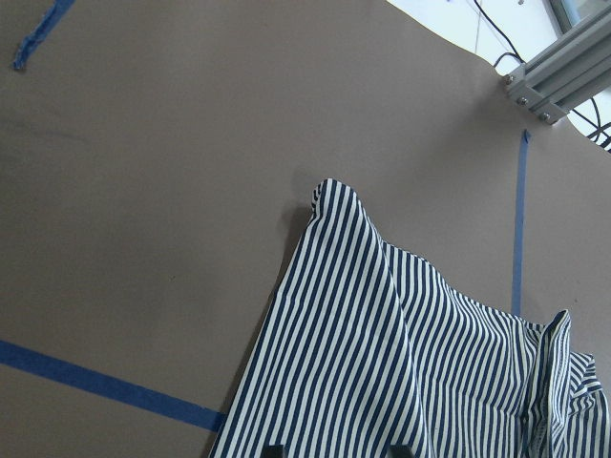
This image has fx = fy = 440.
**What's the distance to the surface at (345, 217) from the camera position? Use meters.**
around 0.30m

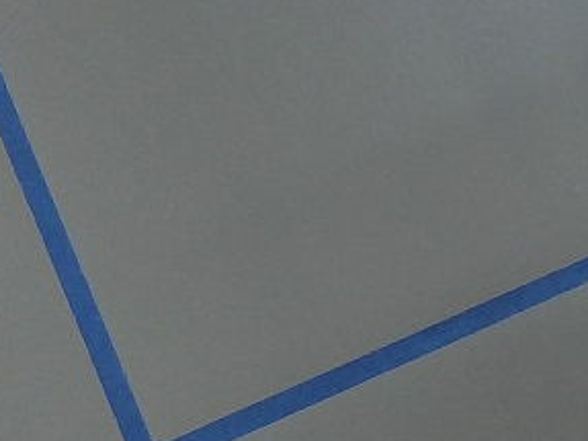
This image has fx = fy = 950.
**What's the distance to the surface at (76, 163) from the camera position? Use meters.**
around 0.41m

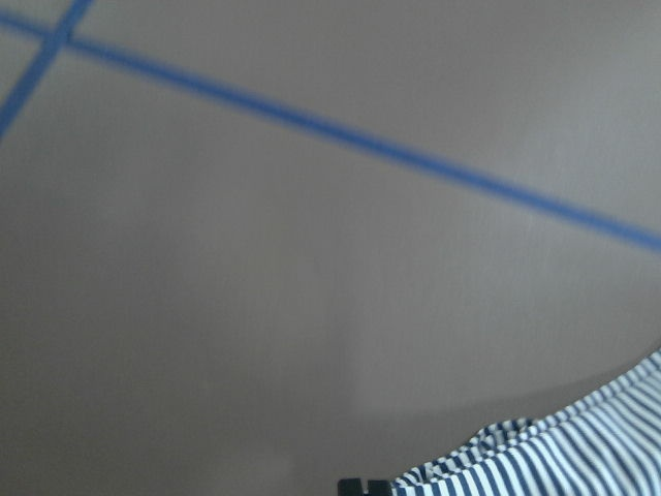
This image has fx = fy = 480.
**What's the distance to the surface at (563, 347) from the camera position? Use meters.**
around 0.28m

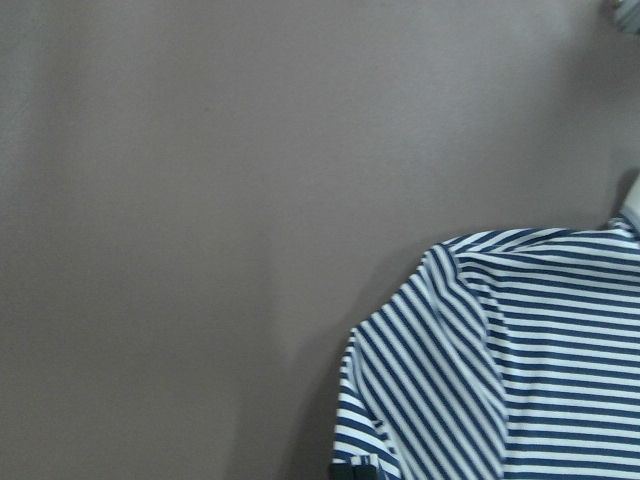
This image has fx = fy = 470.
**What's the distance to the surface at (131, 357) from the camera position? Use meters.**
around 0.22m

